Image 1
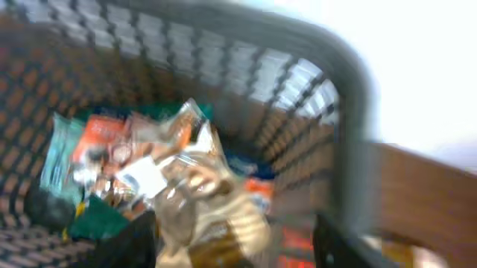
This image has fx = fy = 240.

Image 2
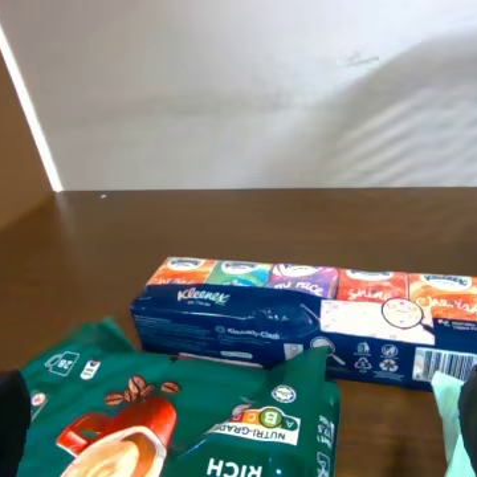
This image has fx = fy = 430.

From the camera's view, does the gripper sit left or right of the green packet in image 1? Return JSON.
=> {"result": "right"}
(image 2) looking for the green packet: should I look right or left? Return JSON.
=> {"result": "left"}
